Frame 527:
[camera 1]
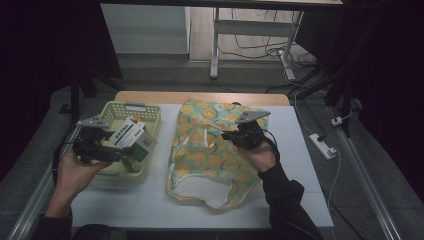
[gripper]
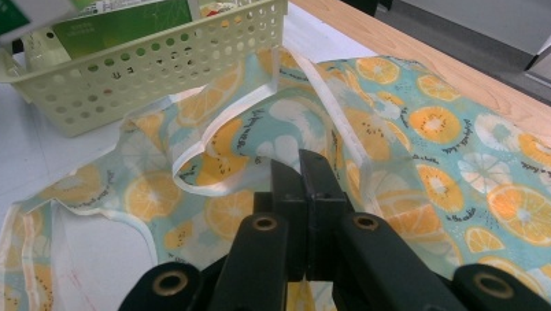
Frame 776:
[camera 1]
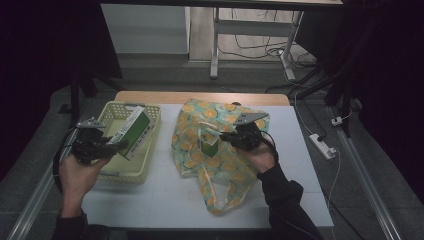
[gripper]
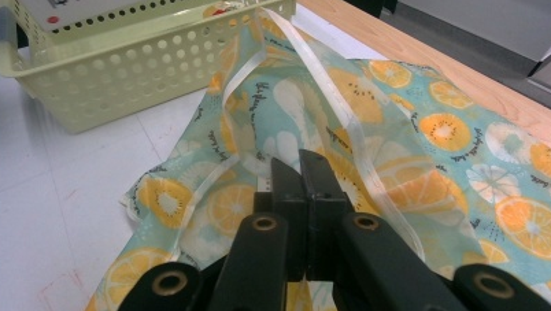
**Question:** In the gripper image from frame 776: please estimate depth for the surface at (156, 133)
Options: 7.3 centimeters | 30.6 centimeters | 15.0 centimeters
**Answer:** 30.6 centimeters

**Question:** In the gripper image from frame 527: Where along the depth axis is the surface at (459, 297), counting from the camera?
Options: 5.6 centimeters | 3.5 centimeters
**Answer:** 5.6 centimeters

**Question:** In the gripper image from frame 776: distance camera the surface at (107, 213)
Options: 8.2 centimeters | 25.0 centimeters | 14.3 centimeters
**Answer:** 25.0 centimeters

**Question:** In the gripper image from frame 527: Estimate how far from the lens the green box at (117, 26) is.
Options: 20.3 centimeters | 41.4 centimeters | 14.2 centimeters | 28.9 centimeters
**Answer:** 28.9 centimeters

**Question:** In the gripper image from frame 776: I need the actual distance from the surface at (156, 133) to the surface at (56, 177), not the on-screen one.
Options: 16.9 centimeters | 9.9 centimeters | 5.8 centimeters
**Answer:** 9.9 centimeters

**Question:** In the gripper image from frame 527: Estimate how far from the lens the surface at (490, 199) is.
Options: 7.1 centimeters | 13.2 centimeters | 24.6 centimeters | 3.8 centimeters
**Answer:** 24.6 centimeters

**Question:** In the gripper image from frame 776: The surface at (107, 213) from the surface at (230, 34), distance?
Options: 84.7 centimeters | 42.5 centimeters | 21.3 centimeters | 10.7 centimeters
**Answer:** 21.3 centimeters

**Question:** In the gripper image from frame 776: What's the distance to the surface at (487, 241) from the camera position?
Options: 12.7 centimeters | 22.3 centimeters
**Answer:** 22.3 centimeters

